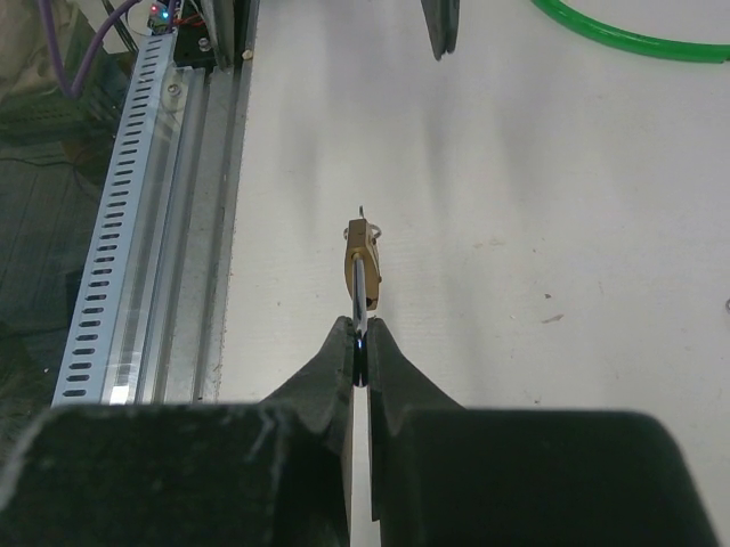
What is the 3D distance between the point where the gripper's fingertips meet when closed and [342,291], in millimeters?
177

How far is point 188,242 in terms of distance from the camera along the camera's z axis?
36.2 cm

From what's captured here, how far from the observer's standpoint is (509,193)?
340 millimetres

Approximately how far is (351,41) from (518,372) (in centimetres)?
33.7

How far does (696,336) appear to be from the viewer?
28.4cm

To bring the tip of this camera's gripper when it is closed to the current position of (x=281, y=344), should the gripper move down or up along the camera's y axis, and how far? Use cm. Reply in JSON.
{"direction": "down", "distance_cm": 3.1}

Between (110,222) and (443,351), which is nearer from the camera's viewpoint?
(443,351)

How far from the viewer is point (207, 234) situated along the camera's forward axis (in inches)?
14.26

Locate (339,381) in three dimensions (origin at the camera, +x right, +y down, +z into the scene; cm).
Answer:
(-0.6, 2.1, 9.1)

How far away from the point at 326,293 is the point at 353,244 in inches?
6.25

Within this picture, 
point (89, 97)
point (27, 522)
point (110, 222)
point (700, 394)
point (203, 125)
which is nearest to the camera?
point (27, 522)

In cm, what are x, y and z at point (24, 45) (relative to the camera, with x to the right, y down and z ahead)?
(-57.4, -38.9, 73.9)

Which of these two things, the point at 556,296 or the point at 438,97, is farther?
the point at 438,97

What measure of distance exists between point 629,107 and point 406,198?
0.646 feet

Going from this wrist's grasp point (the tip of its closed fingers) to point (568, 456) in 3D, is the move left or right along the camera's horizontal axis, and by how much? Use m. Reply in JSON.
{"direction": "right", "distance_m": 0.016}

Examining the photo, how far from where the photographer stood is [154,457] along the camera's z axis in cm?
3.2

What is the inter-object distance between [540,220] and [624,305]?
8.2cm

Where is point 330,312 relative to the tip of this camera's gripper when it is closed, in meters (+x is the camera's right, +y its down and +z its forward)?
(-0.025, 0.008, 0.171)

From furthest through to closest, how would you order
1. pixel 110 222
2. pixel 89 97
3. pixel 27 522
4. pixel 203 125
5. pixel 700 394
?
pixel 89 97 > pixel 203 125 > pixel 110 222 > pixel 700 394 > pixel 27 522

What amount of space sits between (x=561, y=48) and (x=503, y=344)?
276 millimetres

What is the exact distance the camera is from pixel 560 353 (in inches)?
11.42

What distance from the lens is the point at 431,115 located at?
14.85 inches

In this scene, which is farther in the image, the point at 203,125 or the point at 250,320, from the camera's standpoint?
the point at 203,125

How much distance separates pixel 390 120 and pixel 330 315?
0.18 metres

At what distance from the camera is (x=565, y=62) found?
0.38 metres

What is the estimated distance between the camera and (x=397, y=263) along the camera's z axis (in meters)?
0.33

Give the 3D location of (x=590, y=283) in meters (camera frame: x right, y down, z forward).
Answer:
(0.155, 0.004, 0.306)
